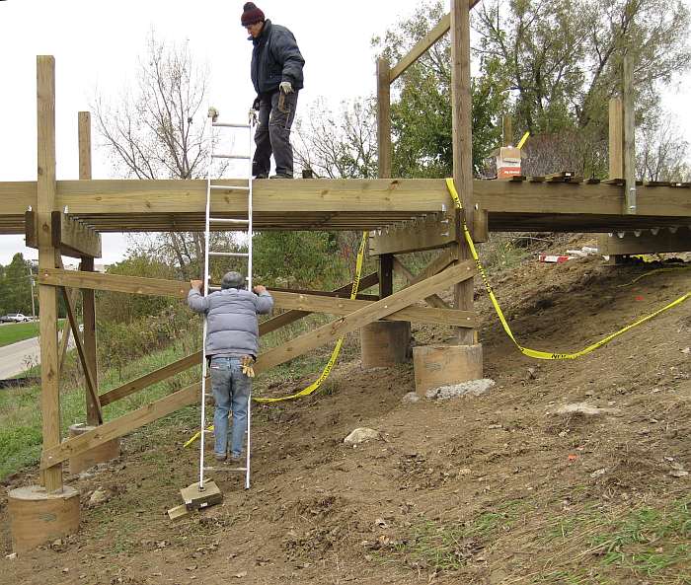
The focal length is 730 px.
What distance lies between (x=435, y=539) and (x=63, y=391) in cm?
1430

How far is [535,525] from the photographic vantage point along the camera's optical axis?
4.32 m

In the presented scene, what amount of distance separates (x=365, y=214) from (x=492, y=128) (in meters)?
12.5

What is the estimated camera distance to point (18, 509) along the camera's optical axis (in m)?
6.47

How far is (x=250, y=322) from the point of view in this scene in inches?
263

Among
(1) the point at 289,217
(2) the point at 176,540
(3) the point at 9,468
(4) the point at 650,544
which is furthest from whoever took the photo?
(3) the point at 9,468

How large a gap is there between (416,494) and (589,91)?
974 inches

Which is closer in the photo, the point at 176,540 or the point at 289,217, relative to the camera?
the point at 176,540

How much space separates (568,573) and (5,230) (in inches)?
274

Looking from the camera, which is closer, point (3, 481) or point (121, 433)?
point (121, 433)

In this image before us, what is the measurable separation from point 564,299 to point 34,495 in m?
7.79

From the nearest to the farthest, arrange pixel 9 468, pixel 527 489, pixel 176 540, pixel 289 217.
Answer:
pixel 527 489, pixel 176 540, pixel 289 217, pixel 9 468

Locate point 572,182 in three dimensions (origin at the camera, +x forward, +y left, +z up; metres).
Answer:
(8.12, -2.54, 1.23)

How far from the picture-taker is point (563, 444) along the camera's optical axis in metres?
5.44

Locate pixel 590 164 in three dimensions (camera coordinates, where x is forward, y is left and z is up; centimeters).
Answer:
(2216, -749, 392)

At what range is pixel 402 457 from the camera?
6.06 m

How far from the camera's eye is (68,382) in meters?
18.2

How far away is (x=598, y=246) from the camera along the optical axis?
1182cm

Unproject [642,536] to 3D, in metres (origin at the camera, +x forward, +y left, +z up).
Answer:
(3.79, -1.55, -1.27)

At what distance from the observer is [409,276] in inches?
393

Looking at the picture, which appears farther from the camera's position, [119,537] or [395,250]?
[395,250]

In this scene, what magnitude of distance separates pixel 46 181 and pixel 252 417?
451cm

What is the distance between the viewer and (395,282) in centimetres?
1914
